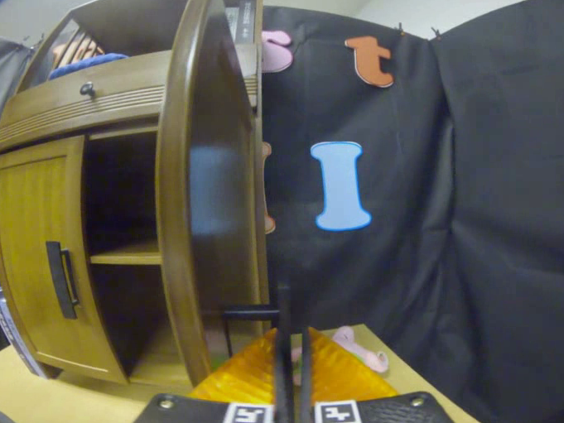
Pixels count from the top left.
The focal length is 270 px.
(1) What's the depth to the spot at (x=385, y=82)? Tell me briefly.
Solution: Seen from the camera, the spot at (x=385, y=82) lies at a depth of 83.6 centimetres.
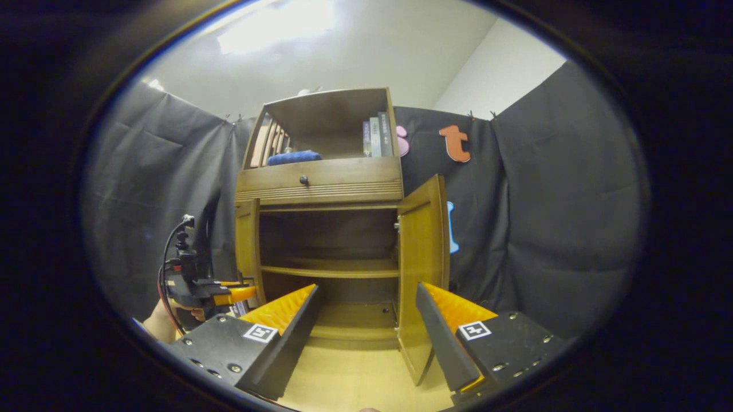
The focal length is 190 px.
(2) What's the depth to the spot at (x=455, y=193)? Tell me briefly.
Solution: Seen from the camera, the spot at (x=455, y=193) lies at a depth of 92.4 centimetres.
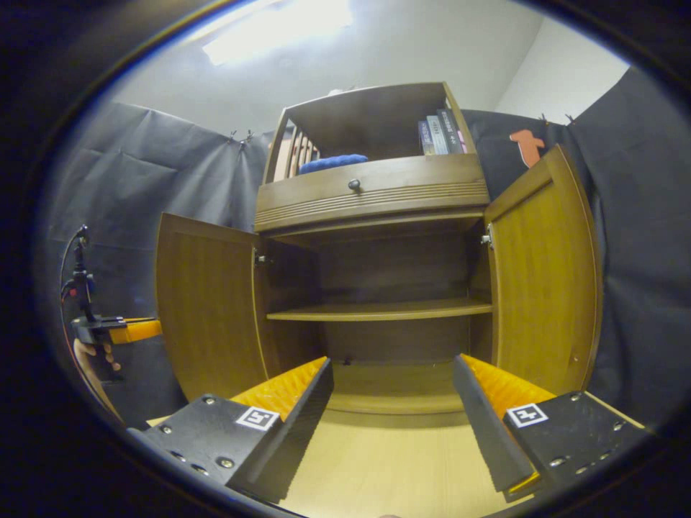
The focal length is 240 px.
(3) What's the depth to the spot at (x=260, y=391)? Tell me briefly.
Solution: Seen from the camera, the spot at (x=260, y=391) lies at a depth of 9.9 centimetres.
